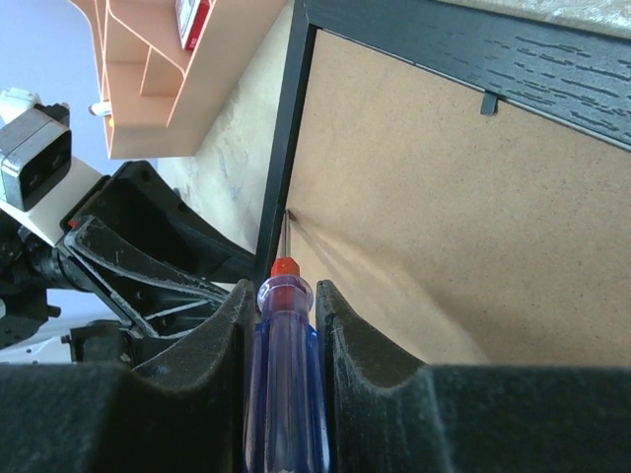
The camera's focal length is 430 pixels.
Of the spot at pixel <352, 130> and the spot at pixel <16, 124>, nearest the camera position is the spot at pixel <352, 130>.
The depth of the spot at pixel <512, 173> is 12.2 centimetres.
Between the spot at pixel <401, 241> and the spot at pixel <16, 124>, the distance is 20.5 centimetres.
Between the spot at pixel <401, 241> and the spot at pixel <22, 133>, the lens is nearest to the spot at pixel <401, 241>.
